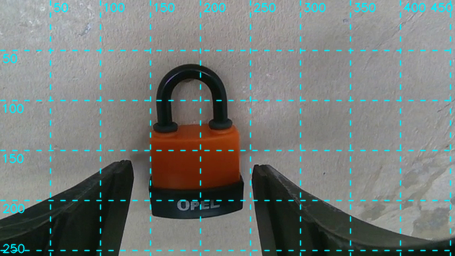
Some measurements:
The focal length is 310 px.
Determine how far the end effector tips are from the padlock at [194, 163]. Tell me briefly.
0.9 centimetres away.
